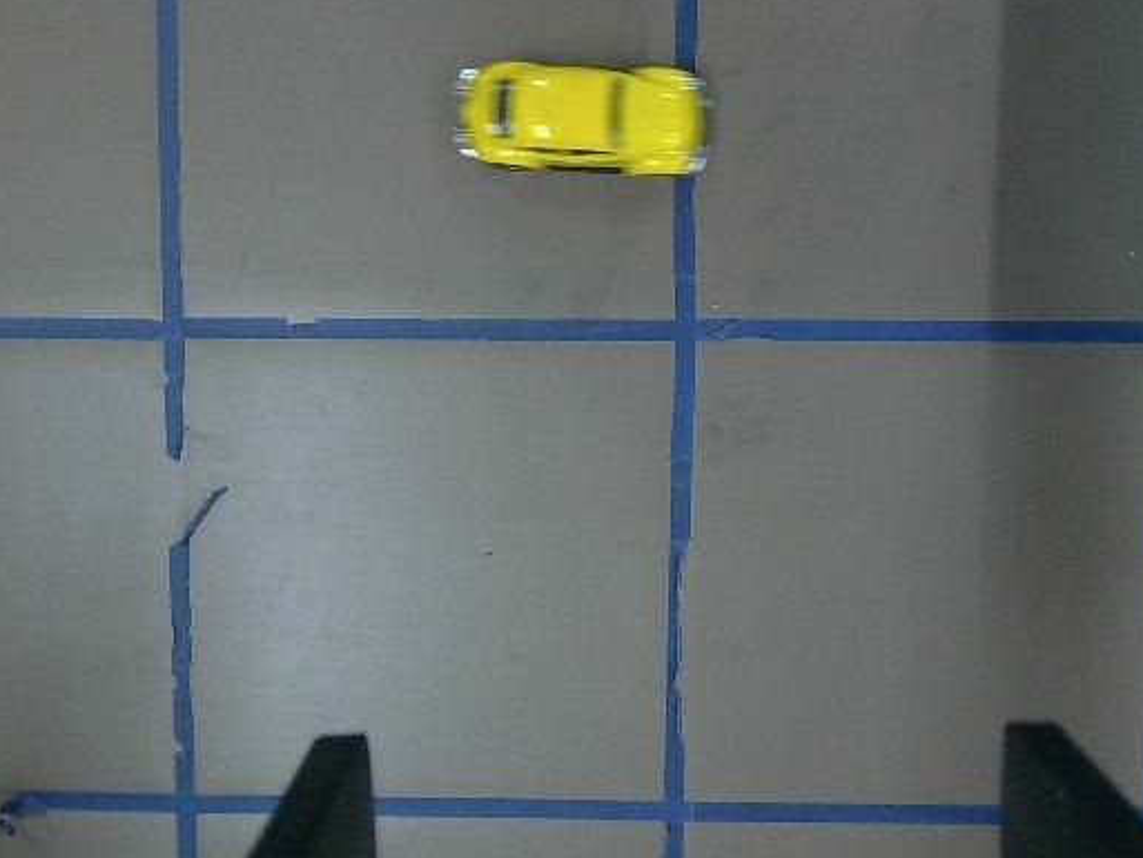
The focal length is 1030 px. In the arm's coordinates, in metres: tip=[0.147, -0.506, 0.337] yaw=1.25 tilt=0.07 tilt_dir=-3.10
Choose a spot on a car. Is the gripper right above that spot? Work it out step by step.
Car: pixel (582, 119)
Where the gripper would land: (649, 475)
Offset right in the picture ≈ -0.029 m
Offset up in the picture ≈ 0.165 m
Picture right, in the arm's axes = (cos(yaw), sin(yaw)) = (cos(1.25), sin(1.25)) = (0.315, 0.949)
Picture up, in the arm's axes = (-sin(yaw), cos(yaw)) = (-0.949, 0.315)
Move = offset right * picture right + offset up * picture up = -0.029 * (0.315, 0.949) + 0.165 * (-0.949, 0.315) = (-0.166, 0.024) m
New position = tip + move = (0.147, -0.506) + (-0.166, 0.024) = (-0.019, -0.482) m
Length of the move = sqrt((-0.166)^2 + 0.024^2) = 0.168 m
Lined up (within 0.02 m)? 0.168 >= 0.02, so no
